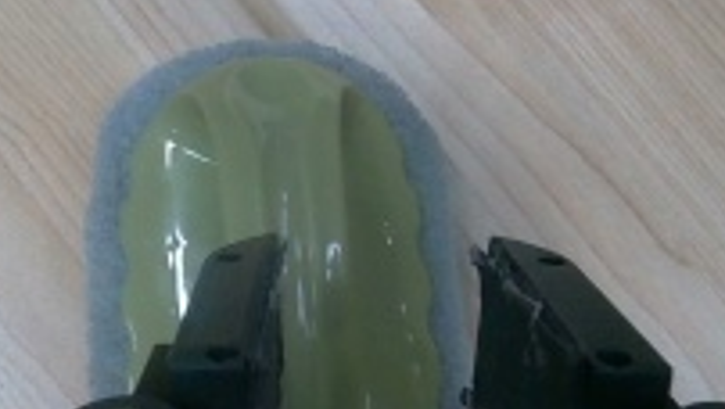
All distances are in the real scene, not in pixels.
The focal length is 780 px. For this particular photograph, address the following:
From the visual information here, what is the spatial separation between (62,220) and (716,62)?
6.87 inches

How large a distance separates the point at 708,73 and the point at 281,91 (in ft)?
0.41

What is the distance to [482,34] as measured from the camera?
0.21m

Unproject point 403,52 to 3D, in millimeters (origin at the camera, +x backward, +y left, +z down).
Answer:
(-205, -10, -39)

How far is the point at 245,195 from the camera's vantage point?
14.8 centimetres

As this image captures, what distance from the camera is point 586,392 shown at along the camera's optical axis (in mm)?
74

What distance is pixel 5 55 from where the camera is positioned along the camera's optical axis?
18.7 centimetres

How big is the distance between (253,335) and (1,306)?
117 millimetres

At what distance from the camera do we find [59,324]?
173mm

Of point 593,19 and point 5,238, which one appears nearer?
point 5,238

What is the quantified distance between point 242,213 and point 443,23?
0.09m

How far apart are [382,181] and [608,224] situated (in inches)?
2.80

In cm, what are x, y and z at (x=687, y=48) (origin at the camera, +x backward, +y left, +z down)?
(-21.9, -8.6, -4.1)

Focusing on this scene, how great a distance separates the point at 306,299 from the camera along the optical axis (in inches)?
5.66

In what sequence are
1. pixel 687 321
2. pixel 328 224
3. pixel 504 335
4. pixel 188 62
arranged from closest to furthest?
pixel 504 335, pixel 328 224, pixel 188 62, pixel 687 321

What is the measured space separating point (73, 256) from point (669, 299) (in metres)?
0.15

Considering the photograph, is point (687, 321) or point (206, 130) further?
point (687, 321)

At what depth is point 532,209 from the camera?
0.20 metres

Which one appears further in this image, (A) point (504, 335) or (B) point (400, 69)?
(B) point (400, 69)

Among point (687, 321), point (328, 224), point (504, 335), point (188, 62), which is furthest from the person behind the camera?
point (687, 321)

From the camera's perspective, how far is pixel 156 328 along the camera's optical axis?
15.0cm

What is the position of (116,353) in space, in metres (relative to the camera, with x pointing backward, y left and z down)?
(-0.155, 0.051, 0.031)

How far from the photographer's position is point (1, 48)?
0.615ft
